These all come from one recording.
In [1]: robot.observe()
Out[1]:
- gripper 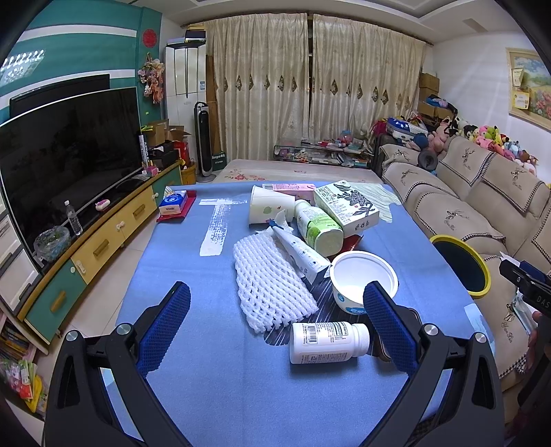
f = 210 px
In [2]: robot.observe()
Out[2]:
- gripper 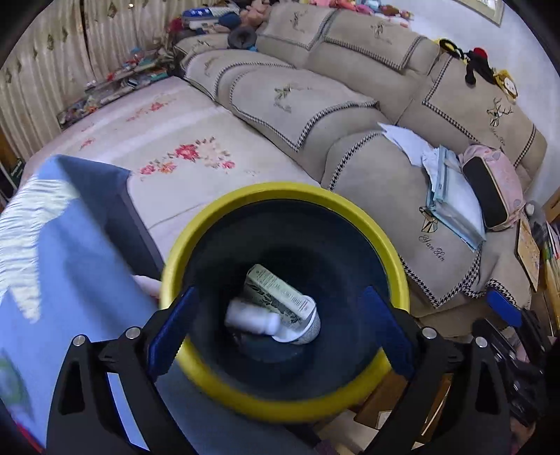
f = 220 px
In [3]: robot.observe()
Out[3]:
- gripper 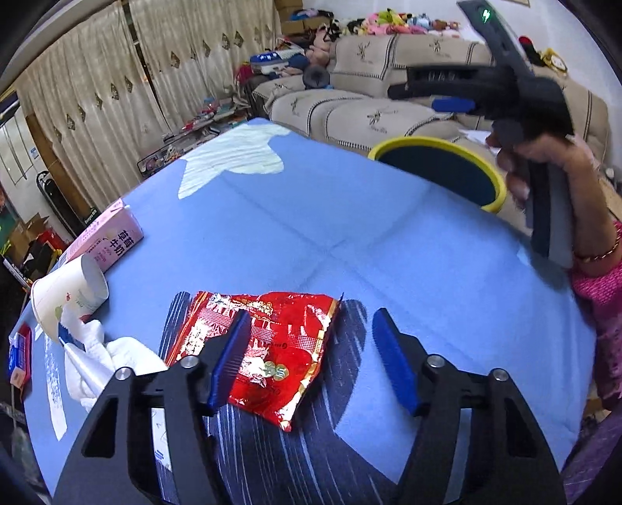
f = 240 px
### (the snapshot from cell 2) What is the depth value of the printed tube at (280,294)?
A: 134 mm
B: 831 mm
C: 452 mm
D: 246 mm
D

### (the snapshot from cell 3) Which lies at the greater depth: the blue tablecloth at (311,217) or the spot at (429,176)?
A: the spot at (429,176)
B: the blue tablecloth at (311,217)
A

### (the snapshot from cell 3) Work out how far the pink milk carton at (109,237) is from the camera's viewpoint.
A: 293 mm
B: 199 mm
B

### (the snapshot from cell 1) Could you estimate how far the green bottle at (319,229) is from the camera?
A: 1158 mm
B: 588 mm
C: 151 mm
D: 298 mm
D

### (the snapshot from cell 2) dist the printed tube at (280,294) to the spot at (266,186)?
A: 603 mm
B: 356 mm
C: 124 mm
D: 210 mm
C

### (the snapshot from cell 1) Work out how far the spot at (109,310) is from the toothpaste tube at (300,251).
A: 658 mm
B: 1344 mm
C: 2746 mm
B

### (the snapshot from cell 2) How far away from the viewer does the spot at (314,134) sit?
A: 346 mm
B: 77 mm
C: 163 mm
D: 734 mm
D

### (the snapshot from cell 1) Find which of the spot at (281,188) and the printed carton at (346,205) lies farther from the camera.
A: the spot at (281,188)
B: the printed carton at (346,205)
A

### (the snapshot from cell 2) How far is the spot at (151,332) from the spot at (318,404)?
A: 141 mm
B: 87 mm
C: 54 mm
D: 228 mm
A

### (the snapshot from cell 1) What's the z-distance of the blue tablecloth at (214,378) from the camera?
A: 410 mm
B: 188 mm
B

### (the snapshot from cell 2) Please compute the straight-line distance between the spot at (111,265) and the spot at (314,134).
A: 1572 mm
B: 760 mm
B

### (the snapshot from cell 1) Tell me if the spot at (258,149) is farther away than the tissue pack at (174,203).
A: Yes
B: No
A

